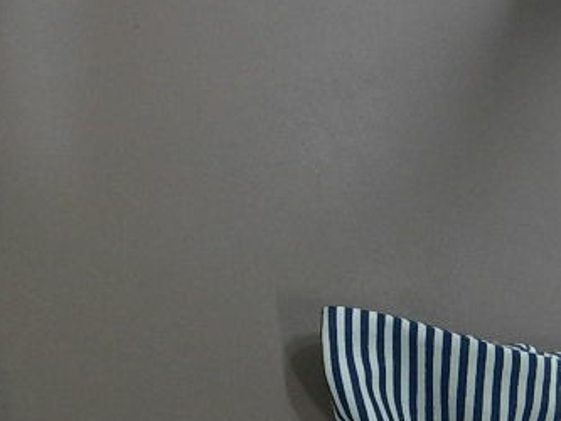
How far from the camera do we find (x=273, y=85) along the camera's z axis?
386 mm

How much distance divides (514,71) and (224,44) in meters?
0.158

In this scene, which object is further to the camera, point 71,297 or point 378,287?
point 378,287

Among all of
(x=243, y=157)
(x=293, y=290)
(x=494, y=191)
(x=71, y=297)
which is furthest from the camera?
(x=494, y=191)

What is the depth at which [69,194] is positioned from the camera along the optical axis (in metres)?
0.328

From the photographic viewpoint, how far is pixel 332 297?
339 mm

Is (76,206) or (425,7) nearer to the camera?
(76,206)

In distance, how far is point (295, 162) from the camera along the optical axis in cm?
36.7

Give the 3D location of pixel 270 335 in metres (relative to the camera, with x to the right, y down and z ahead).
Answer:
(-0.004, 0.052, 0.322)

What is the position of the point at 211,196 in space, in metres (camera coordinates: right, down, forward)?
(-0.031, -0.006, 0.346)

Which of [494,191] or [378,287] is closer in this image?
[378,287]

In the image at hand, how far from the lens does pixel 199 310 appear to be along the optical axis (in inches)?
12.55

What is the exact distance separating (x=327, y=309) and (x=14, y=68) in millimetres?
178

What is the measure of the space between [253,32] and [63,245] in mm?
153

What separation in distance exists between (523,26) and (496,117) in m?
0.071

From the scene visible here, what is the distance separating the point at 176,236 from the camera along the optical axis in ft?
1.089

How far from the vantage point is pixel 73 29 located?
0.371 metres

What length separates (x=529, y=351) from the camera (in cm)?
34.8

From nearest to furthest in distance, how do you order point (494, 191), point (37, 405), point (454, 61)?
1. point (37, 405)
2. point (494, 191)
3. point (454, 61)

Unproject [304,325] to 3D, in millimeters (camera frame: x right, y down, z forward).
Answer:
(10, 48, 328)

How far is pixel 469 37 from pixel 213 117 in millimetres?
158

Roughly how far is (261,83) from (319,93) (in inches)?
1.14

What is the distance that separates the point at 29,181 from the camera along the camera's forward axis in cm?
32.6
